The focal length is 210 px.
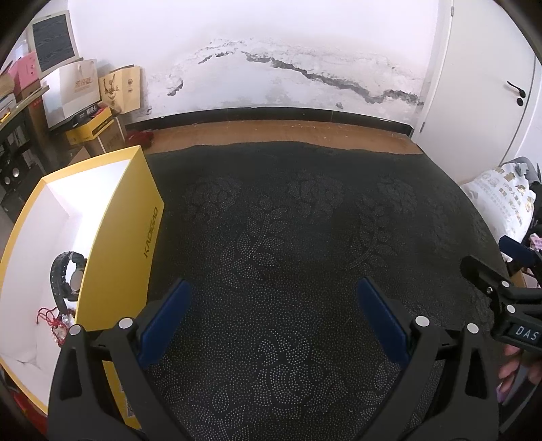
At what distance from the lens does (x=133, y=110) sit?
1.090 meters

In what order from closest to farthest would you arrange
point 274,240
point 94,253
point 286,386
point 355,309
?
1. point 94,253
2. point 286,386
3. point 355,309
4. point 274,240

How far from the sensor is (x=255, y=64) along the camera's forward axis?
1109 mm

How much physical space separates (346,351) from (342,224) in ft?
0.557

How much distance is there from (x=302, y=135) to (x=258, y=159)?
1.071 metres

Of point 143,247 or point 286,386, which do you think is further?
point 143,247

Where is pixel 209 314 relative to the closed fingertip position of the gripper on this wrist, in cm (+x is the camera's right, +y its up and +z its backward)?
(-6.6, -6.5, -6.6)

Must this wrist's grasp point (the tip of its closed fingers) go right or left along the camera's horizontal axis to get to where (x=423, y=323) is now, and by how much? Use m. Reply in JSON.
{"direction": "right", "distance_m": 0.062}

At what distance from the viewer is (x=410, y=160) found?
1.365ft

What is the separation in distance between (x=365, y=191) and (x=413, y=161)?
0.238 meters

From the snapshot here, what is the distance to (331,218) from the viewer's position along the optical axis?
28.6cm

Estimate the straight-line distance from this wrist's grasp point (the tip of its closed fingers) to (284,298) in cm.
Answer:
9.7

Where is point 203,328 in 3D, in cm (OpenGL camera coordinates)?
(-7.0, -11.3, -18.6)

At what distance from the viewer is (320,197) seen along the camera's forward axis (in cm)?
31.0

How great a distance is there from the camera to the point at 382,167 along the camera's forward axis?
377 millimetres

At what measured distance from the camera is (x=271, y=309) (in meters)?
0.204

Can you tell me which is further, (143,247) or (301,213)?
(301,213)

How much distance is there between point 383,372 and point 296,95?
5.156 ft

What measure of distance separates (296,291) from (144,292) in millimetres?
174

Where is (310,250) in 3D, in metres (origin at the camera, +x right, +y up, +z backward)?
(0.048, -0.038, -0.252)

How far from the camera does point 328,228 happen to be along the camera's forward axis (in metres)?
0.274

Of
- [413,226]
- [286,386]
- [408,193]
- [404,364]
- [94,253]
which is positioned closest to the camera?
[404,364]

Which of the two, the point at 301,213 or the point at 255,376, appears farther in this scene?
the point at 301,213

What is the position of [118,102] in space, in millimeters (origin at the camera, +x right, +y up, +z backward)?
(-1056, 806, -963)

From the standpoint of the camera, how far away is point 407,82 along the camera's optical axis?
45.21 inches

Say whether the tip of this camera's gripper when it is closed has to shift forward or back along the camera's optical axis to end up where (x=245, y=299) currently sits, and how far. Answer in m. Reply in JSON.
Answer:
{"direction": "forward", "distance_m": 0.079}

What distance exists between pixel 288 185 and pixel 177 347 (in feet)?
0.888
